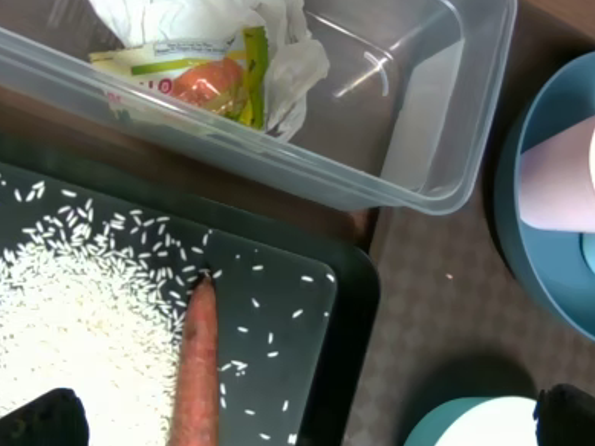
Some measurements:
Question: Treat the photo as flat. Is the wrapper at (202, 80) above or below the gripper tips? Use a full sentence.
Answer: In the photo, the wrapper at (202, 80) is above the gripper tips.

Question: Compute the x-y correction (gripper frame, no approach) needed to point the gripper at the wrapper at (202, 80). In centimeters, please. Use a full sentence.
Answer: In the gripper frame, pointing the fingers straight at the wrapper at (202, 80) calls for a shift of 5.0 cm to the left and 3.5 cm up.

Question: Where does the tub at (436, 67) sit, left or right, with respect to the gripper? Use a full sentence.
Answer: In the photo, the tub at (436, 67) is found to the right of the gripper.

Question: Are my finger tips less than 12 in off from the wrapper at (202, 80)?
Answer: yes

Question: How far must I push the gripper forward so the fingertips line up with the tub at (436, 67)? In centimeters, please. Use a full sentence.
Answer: Along the gripper's pointing direction, the tub at (436, 67) lies ahead of the fingertips by 23.6 cm.

